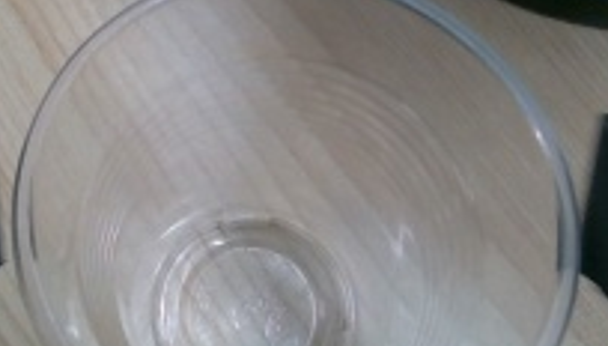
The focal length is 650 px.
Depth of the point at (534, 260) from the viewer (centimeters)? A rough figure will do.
18
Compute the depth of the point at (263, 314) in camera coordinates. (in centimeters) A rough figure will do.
17
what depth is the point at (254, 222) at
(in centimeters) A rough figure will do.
18
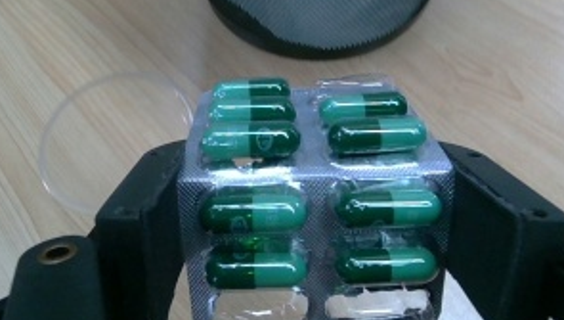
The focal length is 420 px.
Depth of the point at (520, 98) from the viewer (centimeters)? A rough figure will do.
28
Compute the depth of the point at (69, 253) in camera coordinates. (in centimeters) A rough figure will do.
7
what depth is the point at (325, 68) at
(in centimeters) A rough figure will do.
30
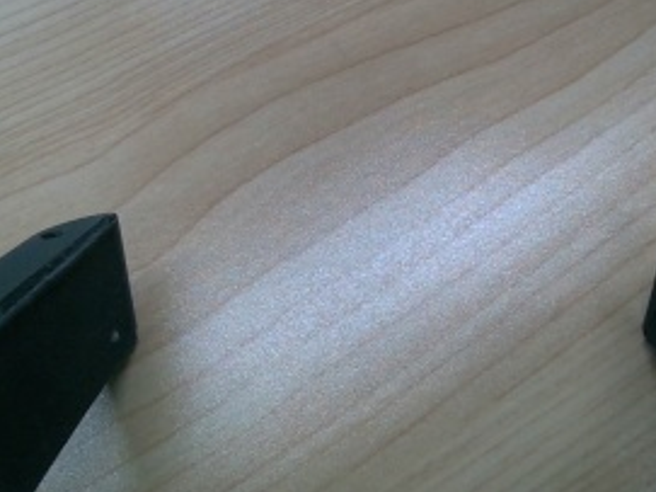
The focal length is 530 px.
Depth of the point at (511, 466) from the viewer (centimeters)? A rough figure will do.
9
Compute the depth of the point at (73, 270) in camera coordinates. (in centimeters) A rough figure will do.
7
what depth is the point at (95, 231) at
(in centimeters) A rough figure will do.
8
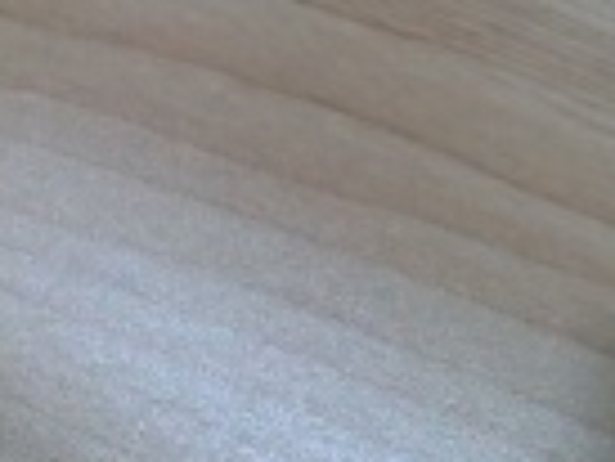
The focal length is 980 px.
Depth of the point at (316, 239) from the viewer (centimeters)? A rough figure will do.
11
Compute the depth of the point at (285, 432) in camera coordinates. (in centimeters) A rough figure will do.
10
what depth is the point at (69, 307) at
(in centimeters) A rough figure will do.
10
